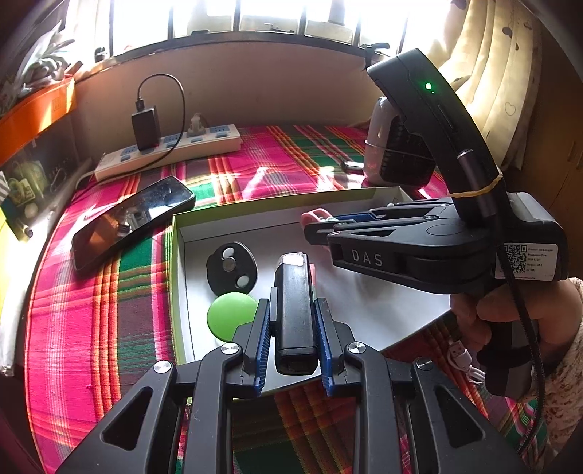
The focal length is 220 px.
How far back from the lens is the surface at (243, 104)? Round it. 0.41 m
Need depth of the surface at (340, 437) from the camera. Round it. 0.10 m
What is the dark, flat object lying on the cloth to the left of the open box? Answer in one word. Phone
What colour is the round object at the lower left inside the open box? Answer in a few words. Light green
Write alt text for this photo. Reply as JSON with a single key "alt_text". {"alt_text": "A hand holds a black device over an open box with a pale interior on a plaid tablecloth, with black gripper arms in the foreground."}
